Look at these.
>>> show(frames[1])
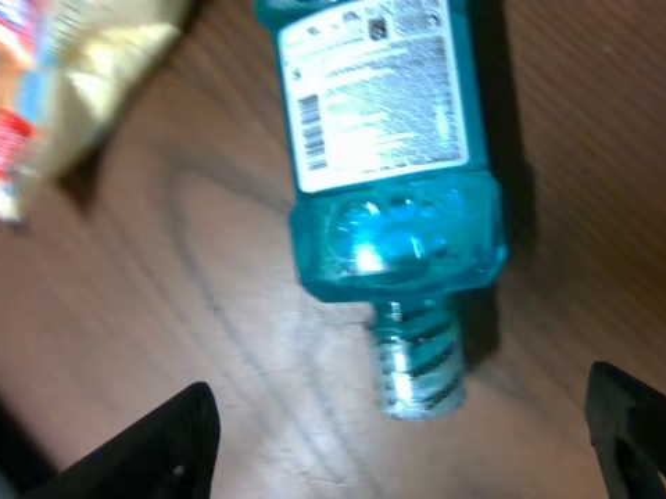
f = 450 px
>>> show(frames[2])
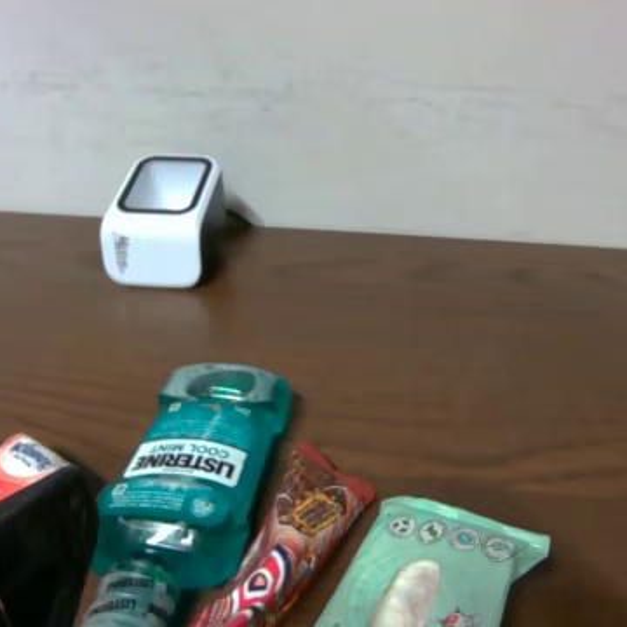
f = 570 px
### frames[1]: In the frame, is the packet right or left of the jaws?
left

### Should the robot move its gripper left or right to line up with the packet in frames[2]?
right

